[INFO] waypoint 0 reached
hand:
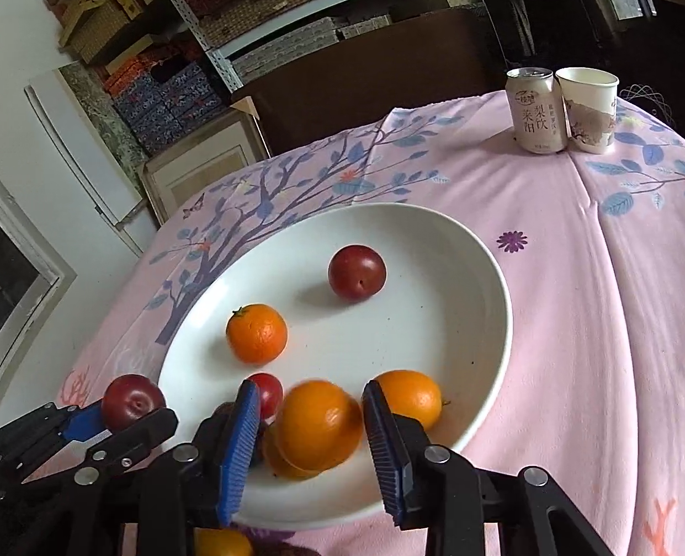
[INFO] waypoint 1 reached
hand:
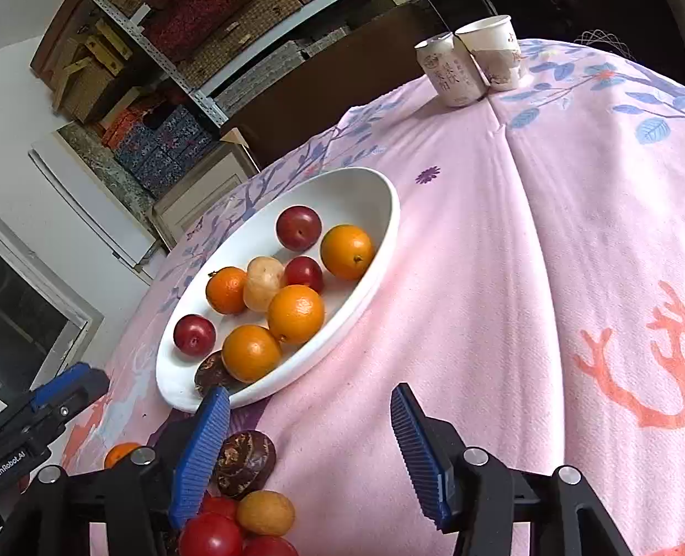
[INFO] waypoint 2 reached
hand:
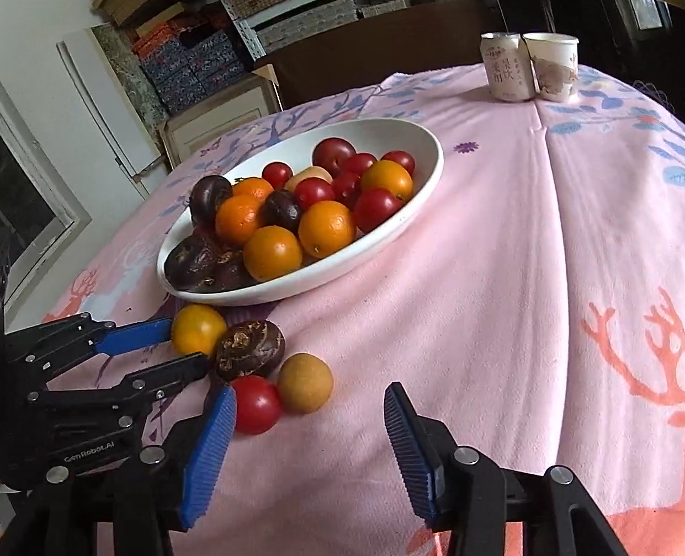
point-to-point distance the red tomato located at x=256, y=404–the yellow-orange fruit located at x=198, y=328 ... 7.2 cm.
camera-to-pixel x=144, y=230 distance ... 44.3 cm.
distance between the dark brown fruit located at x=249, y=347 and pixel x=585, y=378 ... 16.6 cm.
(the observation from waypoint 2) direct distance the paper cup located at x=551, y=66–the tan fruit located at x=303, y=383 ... 43.3 cm.
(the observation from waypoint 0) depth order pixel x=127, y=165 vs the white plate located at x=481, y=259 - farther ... Pixel x=127, y=165.
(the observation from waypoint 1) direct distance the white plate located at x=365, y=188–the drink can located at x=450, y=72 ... 20.9 cm.
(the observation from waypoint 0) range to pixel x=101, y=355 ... 36.3 cm.
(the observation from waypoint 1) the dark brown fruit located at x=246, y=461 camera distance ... 15.7 cm.
